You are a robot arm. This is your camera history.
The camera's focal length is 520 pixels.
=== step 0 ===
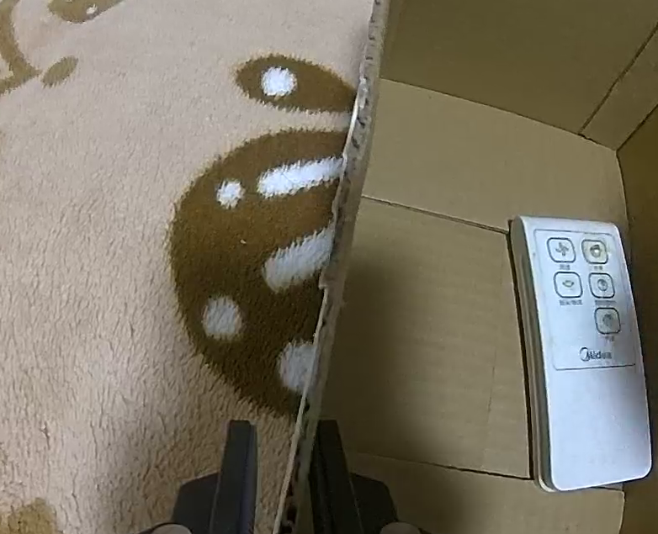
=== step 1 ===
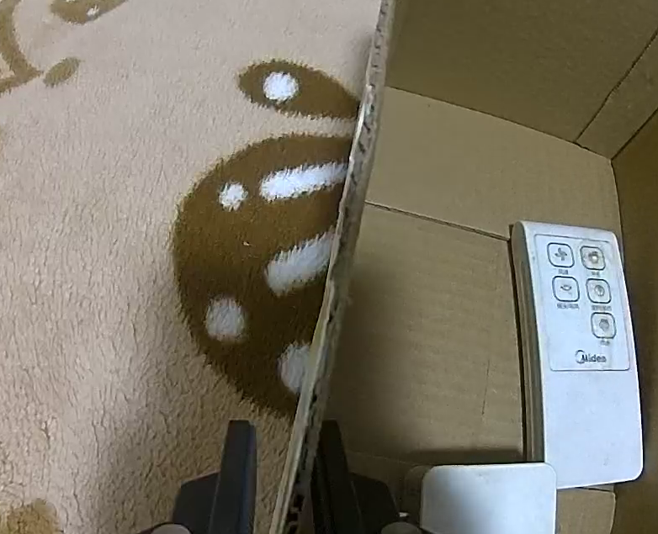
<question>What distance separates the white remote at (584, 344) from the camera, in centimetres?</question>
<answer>18.0 cm</answer>
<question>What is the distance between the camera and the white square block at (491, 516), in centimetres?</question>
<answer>14.5 cm</answer>
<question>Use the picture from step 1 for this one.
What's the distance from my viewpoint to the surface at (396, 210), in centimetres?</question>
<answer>21.2 cm</answer>
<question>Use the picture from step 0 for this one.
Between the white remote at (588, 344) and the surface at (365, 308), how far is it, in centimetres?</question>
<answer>8.6 cm</answer>
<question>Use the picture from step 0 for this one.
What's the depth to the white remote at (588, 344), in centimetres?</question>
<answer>17.5 cm</answer>
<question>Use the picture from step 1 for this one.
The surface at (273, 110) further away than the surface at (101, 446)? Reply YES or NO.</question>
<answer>YES</answer>
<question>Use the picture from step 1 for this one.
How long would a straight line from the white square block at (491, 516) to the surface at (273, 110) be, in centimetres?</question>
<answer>19.2 cm</answer>
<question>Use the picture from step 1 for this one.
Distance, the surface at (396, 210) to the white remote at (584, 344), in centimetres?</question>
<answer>9.3 cm</answer>
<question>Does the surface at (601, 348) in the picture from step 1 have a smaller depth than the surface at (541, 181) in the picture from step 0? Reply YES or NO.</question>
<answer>YES</answer>
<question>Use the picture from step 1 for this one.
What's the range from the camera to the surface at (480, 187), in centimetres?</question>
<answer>22.1 cm</answer>
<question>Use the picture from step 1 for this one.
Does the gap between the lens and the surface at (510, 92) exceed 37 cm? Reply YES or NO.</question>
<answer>NO</answer>
